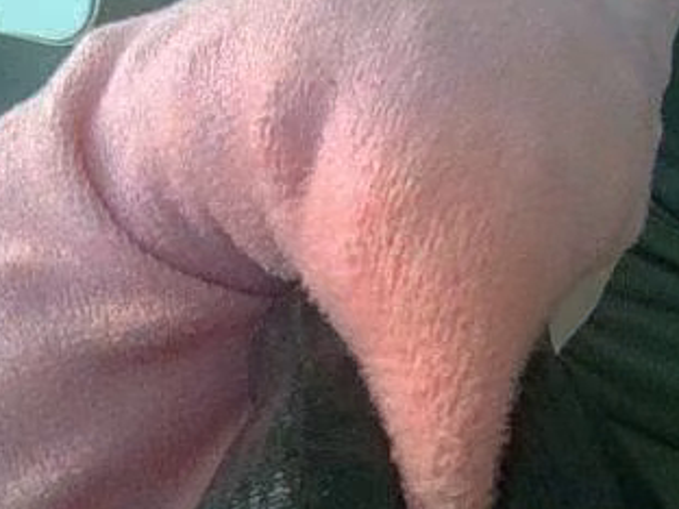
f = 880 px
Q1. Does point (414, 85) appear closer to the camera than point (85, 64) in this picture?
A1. yes

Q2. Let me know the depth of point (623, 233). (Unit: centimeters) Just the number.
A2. 8.8

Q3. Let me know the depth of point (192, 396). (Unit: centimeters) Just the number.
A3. 9.9

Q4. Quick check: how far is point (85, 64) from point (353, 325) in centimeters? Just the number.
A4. 6.0

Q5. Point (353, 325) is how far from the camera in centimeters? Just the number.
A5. 7.1

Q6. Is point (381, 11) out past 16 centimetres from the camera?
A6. no

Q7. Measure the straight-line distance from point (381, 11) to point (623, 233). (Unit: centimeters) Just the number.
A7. 3.2

